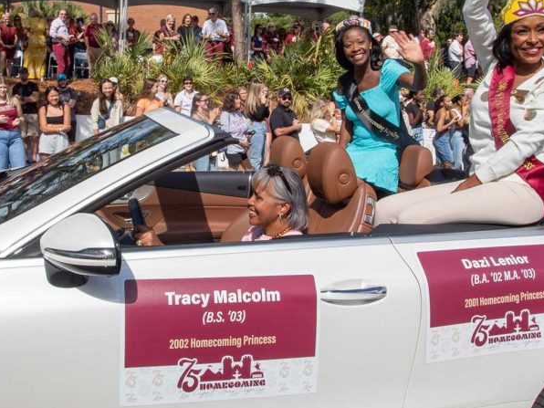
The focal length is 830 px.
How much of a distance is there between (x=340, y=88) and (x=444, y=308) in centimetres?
205

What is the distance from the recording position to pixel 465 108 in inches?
520

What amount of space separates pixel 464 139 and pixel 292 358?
438 inches

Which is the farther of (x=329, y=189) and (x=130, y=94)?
(x=130, y=94)

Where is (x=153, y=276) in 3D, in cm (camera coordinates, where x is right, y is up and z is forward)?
(-38, -23, 269)

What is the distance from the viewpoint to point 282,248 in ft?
9.35

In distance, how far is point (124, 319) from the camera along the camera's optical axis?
2623mm

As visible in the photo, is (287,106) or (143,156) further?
(287,106)

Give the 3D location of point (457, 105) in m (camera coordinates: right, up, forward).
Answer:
(3.13, 1.66, 13.80)

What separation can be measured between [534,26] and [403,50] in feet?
3.11

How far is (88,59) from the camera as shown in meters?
18.4

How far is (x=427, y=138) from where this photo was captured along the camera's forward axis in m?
13.6

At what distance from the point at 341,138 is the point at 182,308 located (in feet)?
7.30

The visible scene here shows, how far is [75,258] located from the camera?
2543mm

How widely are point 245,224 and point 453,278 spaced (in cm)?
122

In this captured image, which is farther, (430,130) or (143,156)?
(430,130)

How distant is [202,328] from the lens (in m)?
2.67

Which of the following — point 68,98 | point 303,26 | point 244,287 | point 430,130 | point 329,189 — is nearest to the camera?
point 244,287

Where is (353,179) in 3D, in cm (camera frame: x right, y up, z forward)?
(35, 11, 354)

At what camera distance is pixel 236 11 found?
58.3 ft

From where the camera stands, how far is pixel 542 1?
11.7ft

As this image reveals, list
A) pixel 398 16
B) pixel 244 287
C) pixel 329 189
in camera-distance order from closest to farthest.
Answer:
1. pixel 244 287
2. pixel 329 189
3. pixel 398 16

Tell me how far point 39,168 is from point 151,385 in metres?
1.25
